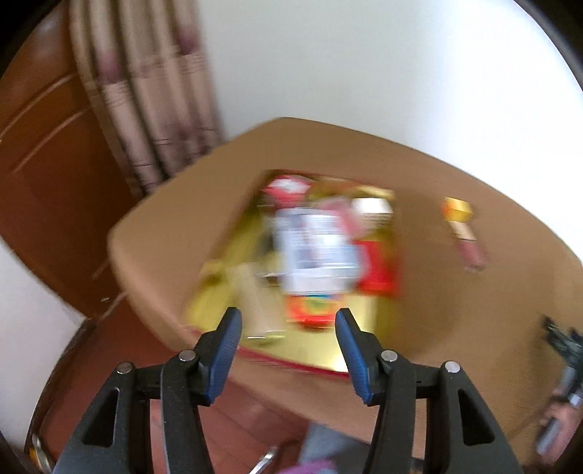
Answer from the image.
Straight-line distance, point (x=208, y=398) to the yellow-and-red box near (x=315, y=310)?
16.5 centimeters

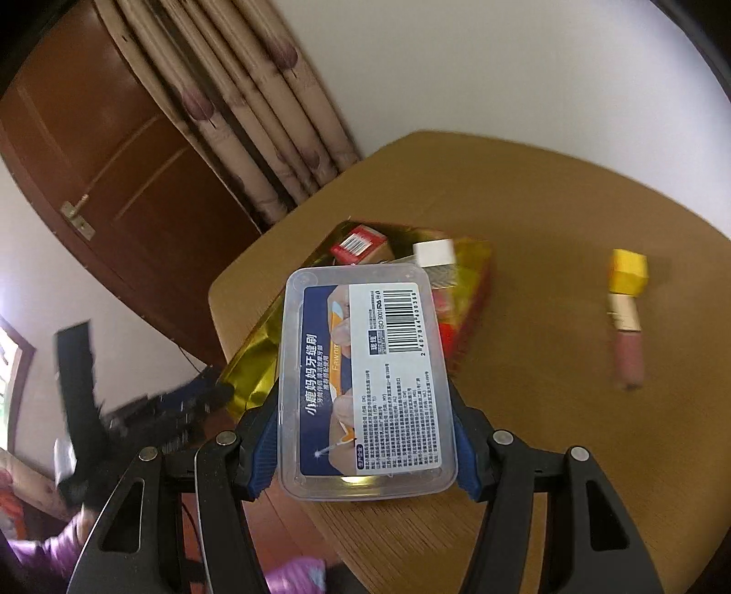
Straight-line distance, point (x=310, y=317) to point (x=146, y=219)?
92.9 centimeters

